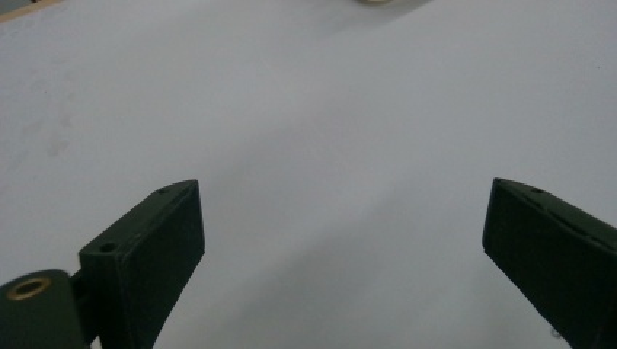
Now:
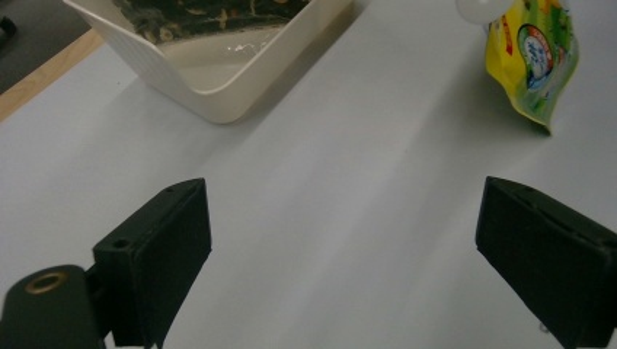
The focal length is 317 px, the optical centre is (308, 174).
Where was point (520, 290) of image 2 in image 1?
on the gripper
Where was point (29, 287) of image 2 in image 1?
on the gripper
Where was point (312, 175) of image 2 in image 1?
[466, 66]
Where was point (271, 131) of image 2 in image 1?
[422, 20]
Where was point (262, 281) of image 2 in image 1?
[385, 150]
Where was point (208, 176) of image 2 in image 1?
[341, 44]
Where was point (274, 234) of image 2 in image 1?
[408, 110]
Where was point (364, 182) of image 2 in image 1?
[535, 86]
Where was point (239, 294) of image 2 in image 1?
[354, 155]
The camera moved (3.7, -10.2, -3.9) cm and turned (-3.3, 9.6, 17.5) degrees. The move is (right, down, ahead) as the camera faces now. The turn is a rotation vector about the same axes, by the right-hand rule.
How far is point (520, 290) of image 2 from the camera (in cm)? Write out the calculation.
In image 1: it moves with the camera, so can't triangulate
Estimated depth ≈ 8.3 cm
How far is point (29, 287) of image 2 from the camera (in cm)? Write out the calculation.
In image 1: it moves with the camera, so can't triangulate
Estimated depth ≈ 5.9 cm
